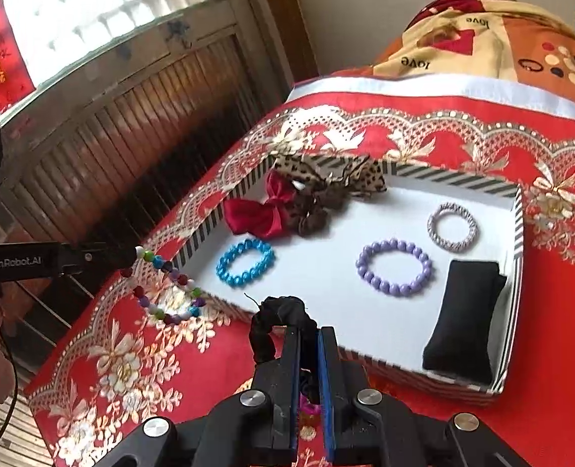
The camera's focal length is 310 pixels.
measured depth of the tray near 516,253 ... 21.7 cm
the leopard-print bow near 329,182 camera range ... 36.9 cm
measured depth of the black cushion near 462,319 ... 19.2 cm
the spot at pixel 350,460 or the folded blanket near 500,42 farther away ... the folded blanket near 500,42
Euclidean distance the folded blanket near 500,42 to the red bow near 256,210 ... 56.6 cm
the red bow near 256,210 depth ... 36.2 cm
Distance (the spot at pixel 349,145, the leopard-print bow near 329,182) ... 11.9 cm
